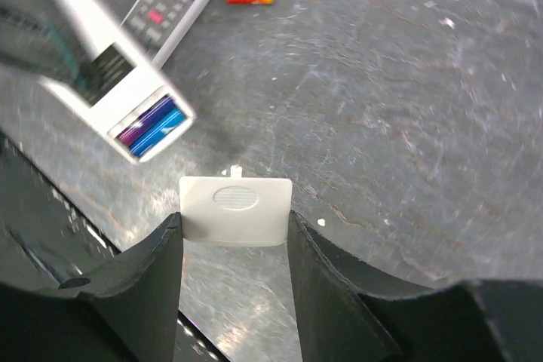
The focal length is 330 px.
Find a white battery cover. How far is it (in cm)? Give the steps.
Pixel: (236, 204)
Edge pixels: (180, 206), (289, 206)
Size in pixels = 289 - 180 = 109 px
Physical size ≈ 4.8 cm
Distance from the camera = focal length * physical size / size in pixels = 330 * 4.8 / 109 = 14.5 cm
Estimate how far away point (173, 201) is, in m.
0.307
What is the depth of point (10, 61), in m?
0.160
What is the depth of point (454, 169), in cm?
27.4
